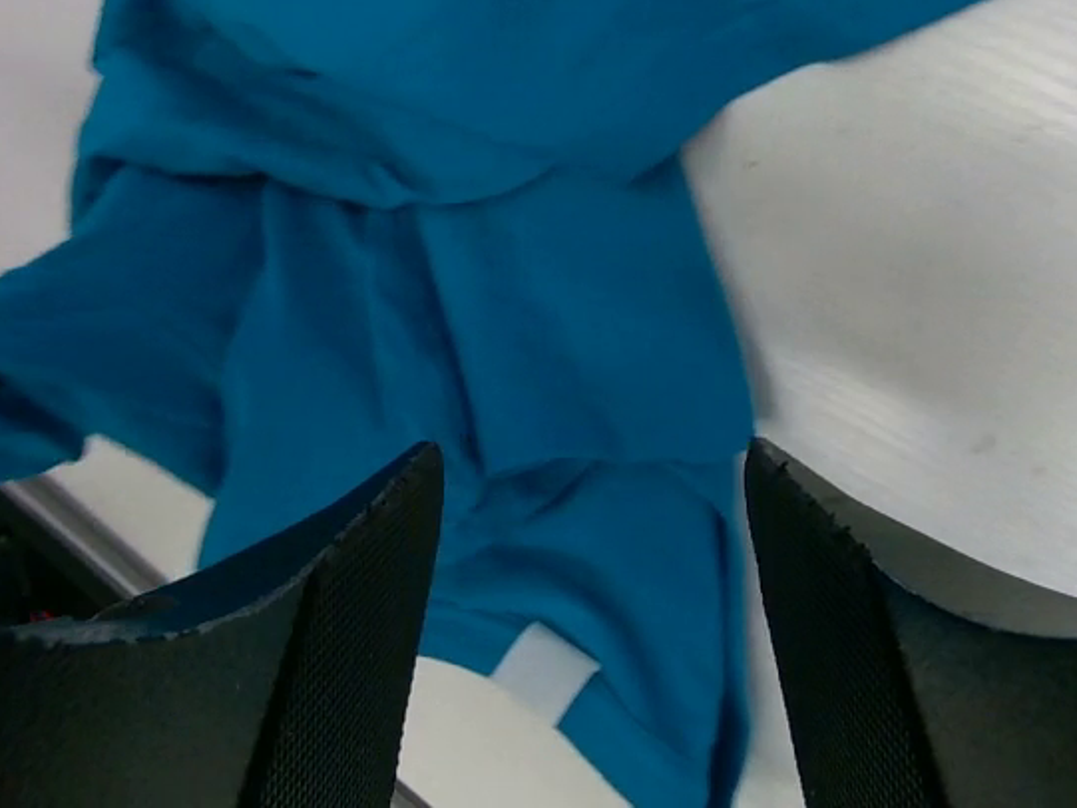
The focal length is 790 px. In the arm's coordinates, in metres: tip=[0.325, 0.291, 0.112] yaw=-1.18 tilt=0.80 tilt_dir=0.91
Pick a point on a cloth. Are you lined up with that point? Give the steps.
Cloth: at (385, 215)
Where the gripper would land, going straight down: (742, 347)
Gap right in the picture ≈ -0.116 m
Gap up in the picture ≈ 0.036 m
Picture right, in the arm's axes = (cos(yaw), sin(yaw)) = (cos(-1.18), sin(-1.18)) = (0.381, -0.925)
Picture up, in the arm's axes = (-sin(yaw), cos(yaw)) = (0.925, 0.381)
Move = gap right · picture right + gap up · picture up = -0.116 · (0.381, -0.925) + 0.036 · (0.925, 0.381) = (-0.011, 0.121) m
New position = tip + move = (0.325, 0.291) + (-0.011, 0.121) = (0.314, 0.412) m
Distance to move = √((-0.011)² + 0.121²) = 0.121 m
Lined up (within 0.02 m)? 0.121 ≥ 0.02, so no
